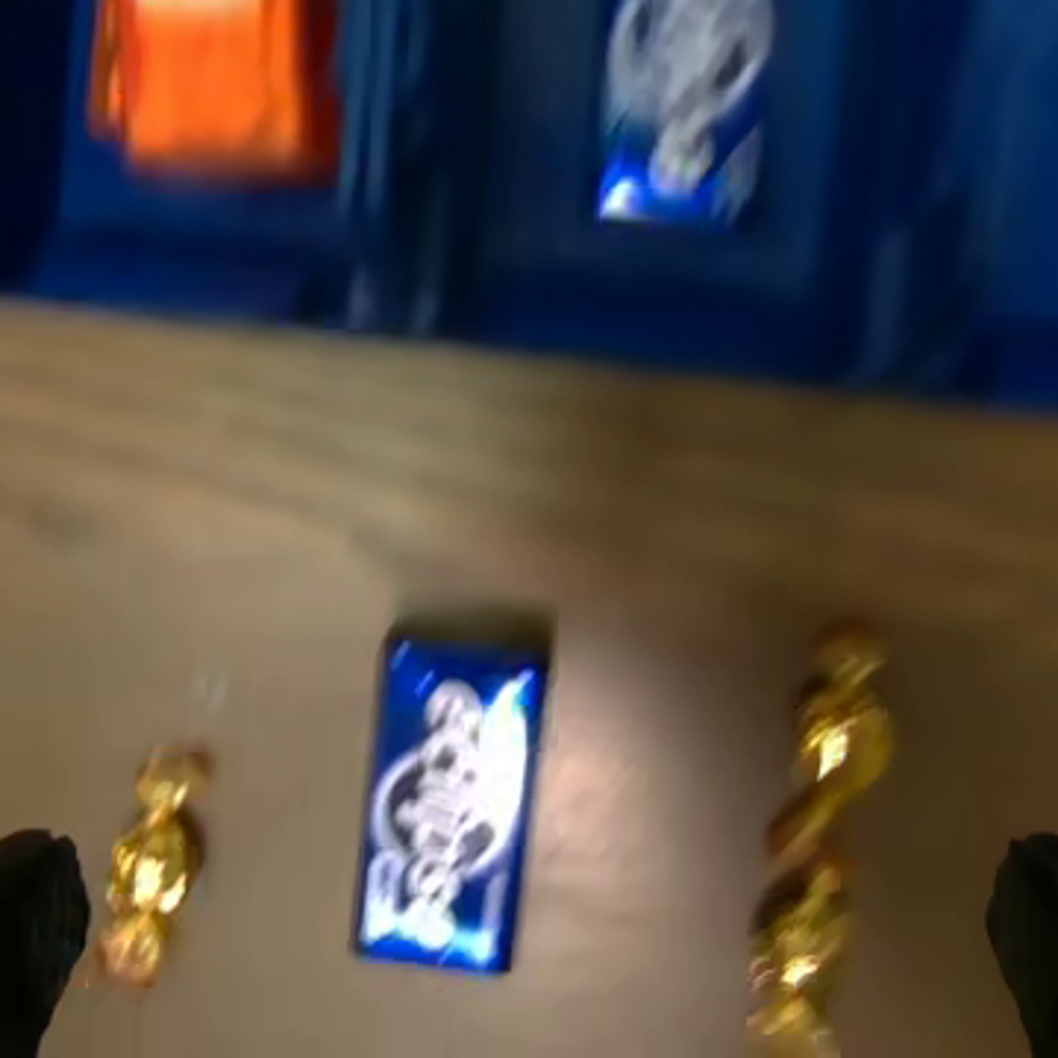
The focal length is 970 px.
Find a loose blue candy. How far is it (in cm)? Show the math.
Pixel: (448, 794)
Edge pixels: (432, 961), (466, 646)
Size in the image = √((466 − 432)² + (961 − 646)²) = 317 px
Real size ≈ 7.3 cm
Distance from the camera = focal length × real size / size in the image = 970 × 7.3 / 317 = 22.3 cm
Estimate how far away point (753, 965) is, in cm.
24.6
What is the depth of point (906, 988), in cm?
24.6
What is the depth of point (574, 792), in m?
0.244
